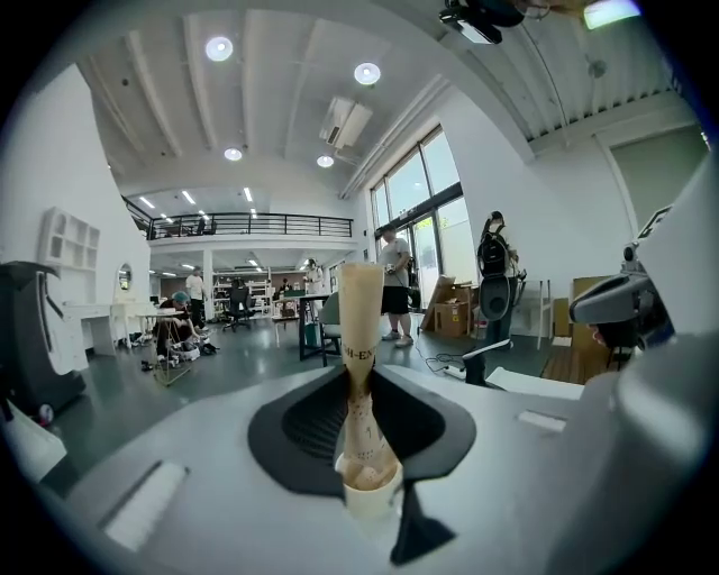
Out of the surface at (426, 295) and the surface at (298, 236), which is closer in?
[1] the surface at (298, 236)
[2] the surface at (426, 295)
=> [2]
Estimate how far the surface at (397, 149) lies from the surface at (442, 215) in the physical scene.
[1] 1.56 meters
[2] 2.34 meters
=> [2]
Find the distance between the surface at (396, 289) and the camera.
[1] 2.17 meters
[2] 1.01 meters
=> [1]
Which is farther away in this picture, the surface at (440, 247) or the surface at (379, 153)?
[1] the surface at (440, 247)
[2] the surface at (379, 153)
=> [2]
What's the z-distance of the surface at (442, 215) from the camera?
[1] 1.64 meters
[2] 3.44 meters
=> [2]
